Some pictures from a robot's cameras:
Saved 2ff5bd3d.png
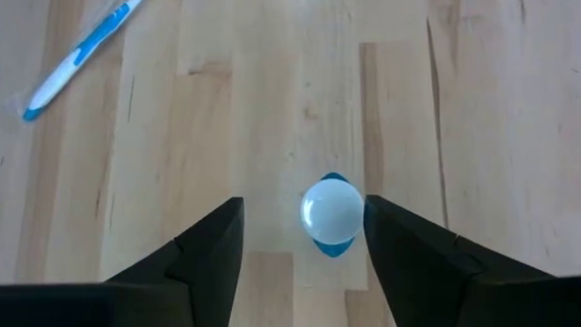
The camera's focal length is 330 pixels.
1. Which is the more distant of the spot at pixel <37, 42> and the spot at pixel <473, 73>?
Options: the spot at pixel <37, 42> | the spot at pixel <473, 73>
the spot at pixel <37, 42>
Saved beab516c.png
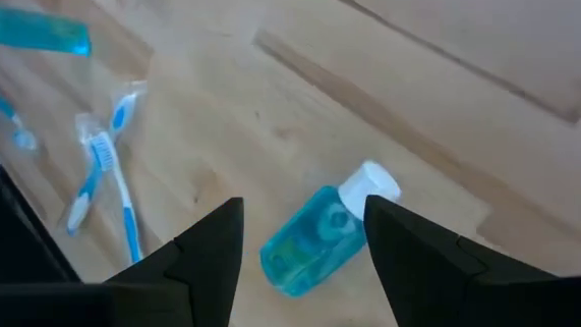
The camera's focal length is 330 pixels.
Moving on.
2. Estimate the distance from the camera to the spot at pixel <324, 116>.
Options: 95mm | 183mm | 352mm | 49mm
183mm
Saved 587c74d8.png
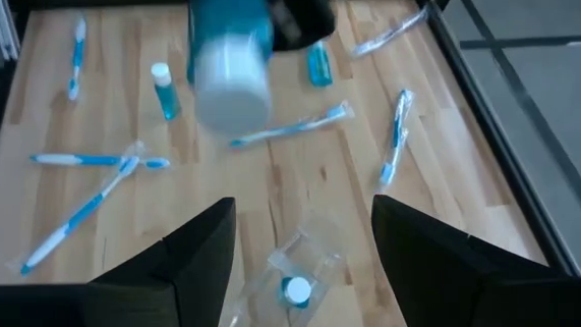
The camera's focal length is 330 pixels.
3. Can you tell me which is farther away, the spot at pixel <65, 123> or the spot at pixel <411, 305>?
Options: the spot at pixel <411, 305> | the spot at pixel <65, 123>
the spot at pixel <65, 123>
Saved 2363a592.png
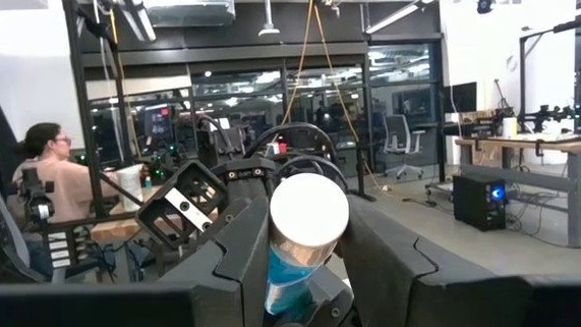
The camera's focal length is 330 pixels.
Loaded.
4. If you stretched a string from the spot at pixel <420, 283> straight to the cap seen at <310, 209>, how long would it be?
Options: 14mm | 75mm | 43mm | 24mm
43mm
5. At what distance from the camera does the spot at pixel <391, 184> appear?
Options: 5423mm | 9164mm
5423mm
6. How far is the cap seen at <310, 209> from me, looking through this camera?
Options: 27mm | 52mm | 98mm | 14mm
98mm
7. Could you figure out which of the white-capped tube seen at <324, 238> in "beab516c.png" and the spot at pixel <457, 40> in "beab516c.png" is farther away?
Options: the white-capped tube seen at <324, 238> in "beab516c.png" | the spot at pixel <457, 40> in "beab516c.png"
the white-capped tube seen at <324, 238> in "beab516c.png"
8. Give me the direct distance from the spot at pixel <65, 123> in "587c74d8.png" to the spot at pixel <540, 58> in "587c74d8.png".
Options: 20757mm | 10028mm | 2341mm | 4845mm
2341mm
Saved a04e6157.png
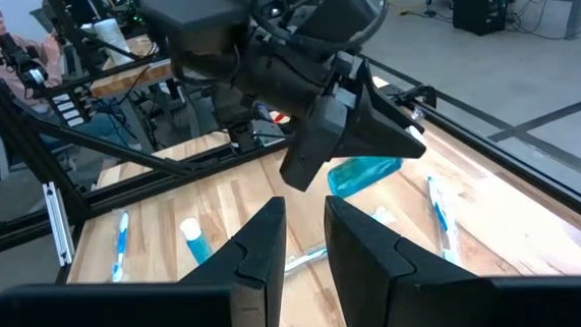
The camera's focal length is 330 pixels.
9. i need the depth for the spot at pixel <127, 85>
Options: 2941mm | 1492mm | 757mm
1492mm
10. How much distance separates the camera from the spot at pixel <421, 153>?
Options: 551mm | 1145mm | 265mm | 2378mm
265mm
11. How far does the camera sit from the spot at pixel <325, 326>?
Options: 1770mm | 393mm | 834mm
393mm
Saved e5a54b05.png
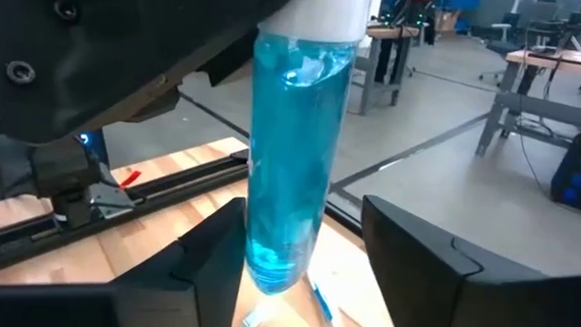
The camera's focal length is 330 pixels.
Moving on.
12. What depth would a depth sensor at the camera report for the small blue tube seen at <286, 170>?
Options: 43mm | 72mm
72mm
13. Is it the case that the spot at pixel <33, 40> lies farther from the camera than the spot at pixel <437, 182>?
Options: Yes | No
No
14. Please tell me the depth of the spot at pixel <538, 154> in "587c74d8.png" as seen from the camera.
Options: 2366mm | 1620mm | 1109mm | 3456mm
1620mm
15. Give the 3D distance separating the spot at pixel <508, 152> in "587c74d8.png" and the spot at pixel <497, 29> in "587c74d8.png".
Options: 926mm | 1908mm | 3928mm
1908mm
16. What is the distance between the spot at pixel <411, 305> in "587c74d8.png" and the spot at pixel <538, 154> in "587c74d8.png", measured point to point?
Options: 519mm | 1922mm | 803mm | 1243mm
1922mm
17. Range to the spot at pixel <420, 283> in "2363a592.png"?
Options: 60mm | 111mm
60mm
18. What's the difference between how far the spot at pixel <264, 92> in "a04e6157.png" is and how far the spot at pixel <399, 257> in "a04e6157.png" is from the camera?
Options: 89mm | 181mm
181mm
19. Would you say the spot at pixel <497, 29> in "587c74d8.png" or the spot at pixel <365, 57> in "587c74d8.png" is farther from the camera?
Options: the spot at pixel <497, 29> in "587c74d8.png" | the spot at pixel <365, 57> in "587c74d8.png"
the spot at pixel <497, 29> in "587c74d8.png"
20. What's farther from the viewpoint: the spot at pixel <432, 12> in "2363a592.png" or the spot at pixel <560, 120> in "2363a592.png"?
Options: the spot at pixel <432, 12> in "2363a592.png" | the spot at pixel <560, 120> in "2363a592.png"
the spot at pixel <432, 12> in "2363a592.png"
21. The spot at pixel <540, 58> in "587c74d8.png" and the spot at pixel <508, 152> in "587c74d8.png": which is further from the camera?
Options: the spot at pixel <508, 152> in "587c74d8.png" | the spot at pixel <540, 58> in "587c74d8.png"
the spot at pixel <540, 58> in "587c74d8.png"
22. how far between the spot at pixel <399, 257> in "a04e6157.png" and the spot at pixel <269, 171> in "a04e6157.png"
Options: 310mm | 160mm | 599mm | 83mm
599mm
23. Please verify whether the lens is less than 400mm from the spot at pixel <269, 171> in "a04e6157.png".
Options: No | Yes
No
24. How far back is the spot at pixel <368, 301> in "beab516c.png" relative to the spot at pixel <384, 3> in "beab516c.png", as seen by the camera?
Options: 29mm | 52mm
29mm
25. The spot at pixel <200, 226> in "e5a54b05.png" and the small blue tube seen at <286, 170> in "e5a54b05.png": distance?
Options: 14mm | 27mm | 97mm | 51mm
27mm
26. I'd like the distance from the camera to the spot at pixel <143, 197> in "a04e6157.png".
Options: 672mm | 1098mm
672mm
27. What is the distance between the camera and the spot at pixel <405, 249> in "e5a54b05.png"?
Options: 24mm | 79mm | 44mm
79mm
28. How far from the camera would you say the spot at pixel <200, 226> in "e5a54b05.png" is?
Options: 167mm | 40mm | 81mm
81mm
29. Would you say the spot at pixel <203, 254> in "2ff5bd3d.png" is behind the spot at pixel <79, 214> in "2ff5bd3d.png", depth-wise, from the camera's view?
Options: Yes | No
No
